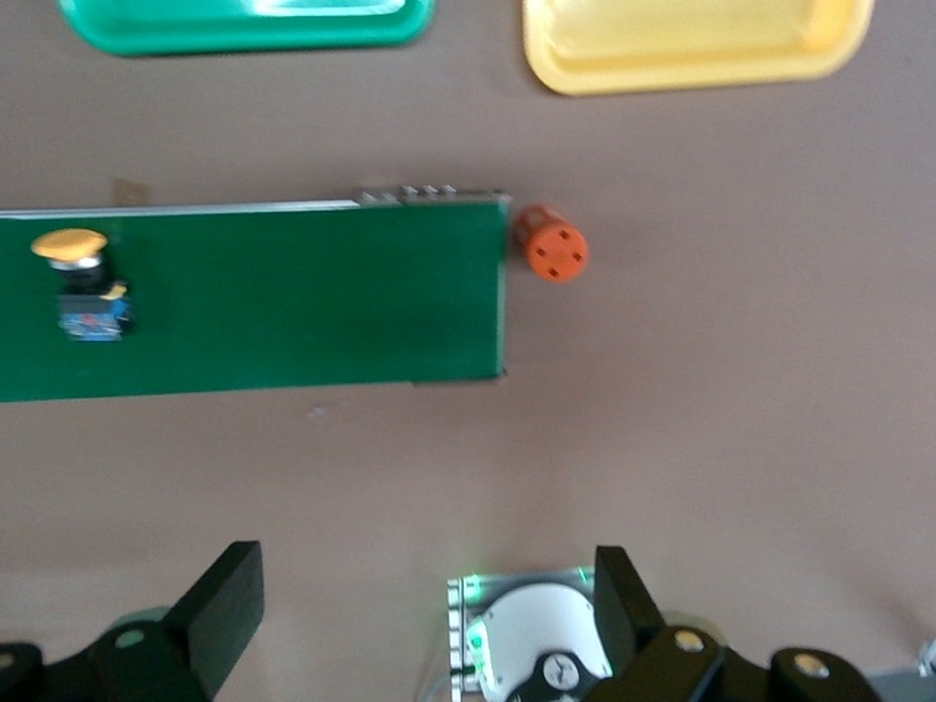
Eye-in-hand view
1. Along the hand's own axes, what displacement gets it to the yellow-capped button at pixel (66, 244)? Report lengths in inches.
10.7 inches left, 4.3 inches up and 9.8 inches forward
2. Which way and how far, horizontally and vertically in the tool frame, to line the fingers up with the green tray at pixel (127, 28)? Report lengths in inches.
9.2 inches left and 10.4 inches up
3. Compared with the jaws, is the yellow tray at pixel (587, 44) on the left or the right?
right
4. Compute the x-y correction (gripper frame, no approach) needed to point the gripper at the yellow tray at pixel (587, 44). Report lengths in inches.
4.1 inches right and 10.6 inches up
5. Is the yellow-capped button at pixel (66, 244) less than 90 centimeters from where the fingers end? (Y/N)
Y
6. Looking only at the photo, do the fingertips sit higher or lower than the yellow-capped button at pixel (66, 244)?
lower
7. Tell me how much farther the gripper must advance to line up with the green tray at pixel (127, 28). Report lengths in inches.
10.7 inches
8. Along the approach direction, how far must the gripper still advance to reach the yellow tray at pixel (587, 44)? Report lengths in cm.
31.2 centimeters
